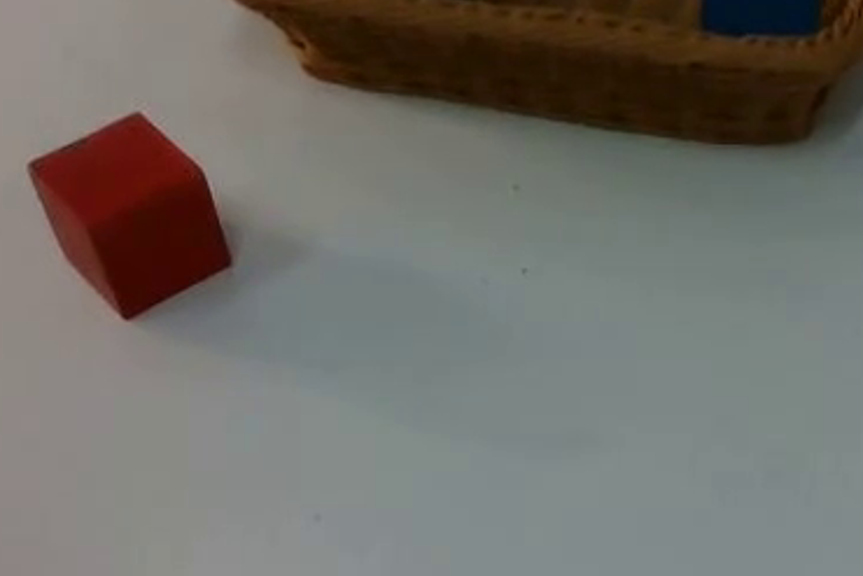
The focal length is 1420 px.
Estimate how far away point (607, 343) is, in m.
0.542
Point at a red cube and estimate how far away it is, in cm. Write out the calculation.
Location: (127, 199)
Opposite edges: (93, 133), (173, 294)
Size in pixels = √((173 - 93)² + (294 - 133)²) = 180 px
Physical size ≈ 6.7 cm
Distance from the camera = focal length × physical size / size in pixels = 1420 × 6.7 / 180 = 52.9 cm
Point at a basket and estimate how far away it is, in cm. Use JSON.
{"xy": [581, 33], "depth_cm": 56.9}
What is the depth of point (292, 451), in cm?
51.0
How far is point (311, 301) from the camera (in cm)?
56.0
